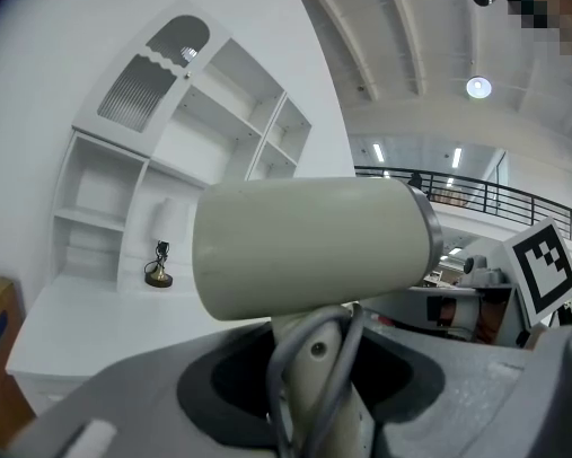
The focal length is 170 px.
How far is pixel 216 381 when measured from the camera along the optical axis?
0.157 feet

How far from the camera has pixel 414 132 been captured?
130.80 inches

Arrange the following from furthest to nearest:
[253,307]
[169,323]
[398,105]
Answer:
[398,105] > [169,323] > [253,307]

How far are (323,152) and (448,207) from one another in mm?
3511

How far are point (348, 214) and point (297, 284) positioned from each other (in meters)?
0.042

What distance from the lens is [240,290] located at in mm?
74

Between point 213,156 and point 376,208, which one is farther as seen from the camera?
point 213,156

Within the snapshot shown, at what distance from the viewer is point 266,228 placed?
0.076 m

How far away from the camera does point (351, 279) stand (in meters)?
0.077

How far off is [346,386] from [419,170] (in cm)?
523.4

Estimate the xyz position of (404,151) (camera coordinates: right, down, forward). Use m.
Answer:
(3.526, -2.436, 4.217)

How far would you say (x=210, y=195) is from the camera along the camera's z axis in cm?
8.6

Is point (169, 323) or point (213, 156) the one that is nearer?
point (169, 323)

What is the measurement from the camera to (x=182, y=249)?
85.2 cm

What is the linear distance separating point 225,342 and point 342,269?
67 mm

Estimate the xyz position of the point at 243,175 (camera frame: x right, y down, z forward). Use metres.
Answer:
(-0.204, -0.253, 0.788)

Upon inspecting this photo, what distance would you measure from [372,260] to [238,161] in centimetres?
90.8

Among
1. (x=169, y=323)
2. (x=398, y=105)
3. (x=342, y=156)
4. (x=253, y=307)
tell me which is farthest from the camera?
(x=398, y=105)

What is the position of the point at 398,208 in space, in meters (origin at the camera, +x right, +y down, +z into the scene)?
(0.062, -0.013, 0.082)

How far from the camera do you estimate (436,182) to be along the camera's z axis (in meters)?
3.166

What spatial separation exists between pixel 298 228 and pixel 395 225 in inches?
2.05

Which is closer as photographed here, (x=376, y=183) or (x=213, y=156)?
(x=376, y=183)

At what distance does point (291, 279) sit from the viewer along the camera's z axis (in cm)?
7.4
